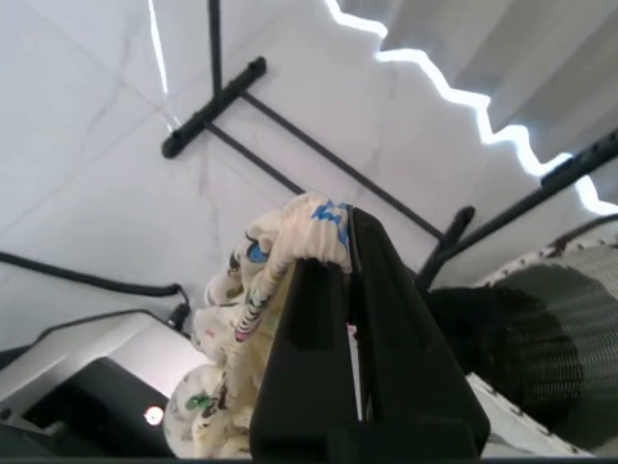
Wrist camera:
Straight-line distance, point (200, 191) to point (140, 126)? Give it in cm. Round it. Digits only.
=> 24
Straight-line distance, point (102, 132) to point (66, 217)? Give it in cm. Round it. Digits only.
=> 24
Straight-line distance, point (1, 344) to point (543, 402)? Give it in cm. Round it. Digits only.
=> 118
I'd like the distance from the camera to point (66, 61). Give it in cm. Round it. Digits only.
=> 110
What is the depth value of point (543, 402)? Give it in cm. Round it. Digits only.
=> 94
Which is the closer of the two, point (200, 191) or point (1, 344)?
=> point (1, 344)
